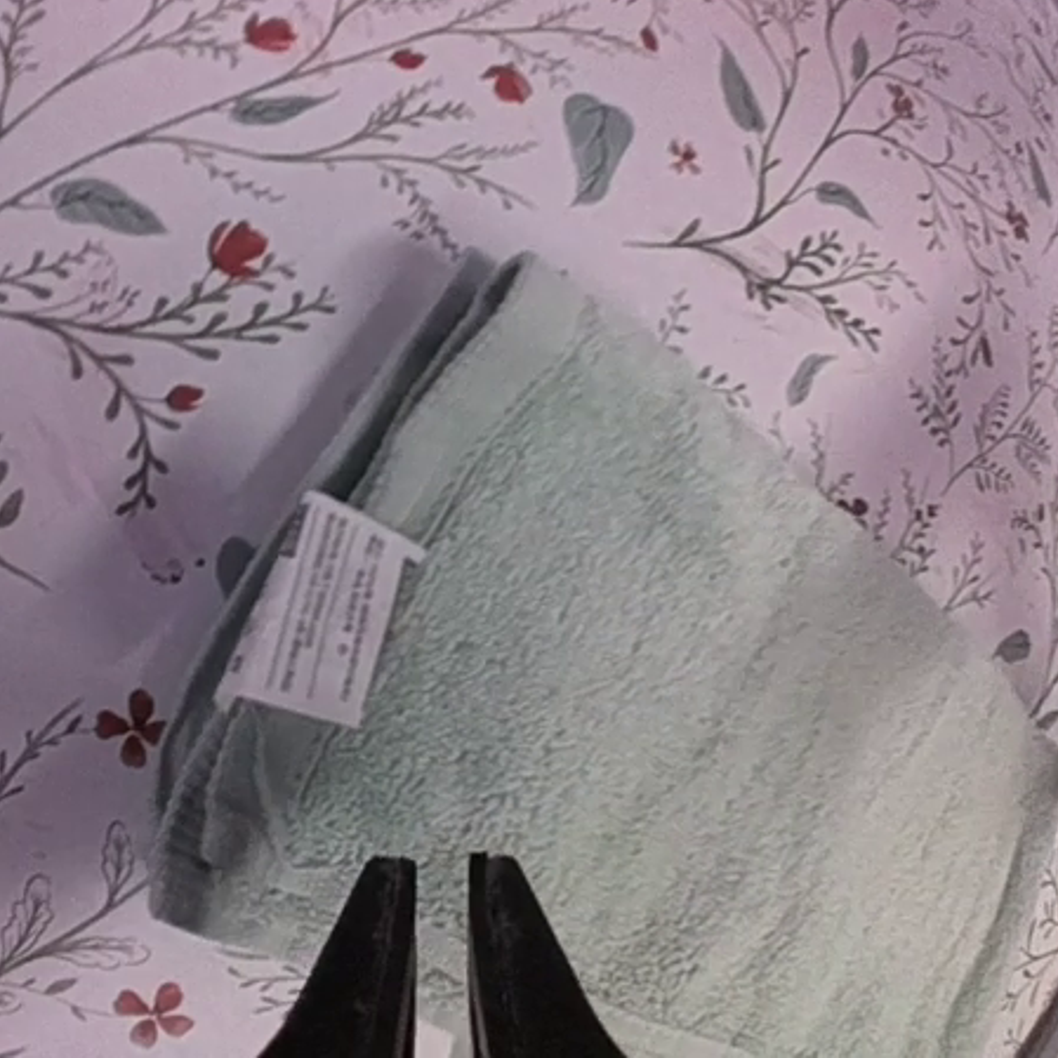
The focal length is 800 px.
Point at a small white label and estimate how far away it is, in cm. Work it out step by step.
Position in the image: (302, 658)
Opposite edges: (288, 709), (362, 515)
Apparent size = sqrt((362 - 288)^2 + (709 - 515)^2) = 208 px
Physical size: about 3.0 cm
Distance from the camera = focal length * physical size / apparent size = 800 * 3.0 / 208 = 11.5 cm
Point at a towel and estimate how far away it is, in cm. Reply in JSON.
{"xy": [665, 686], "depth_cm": 14.2}
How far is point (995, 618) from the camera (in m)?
0.209
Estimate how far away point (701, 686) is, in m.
0.144
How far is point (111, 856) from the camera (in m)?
0.119
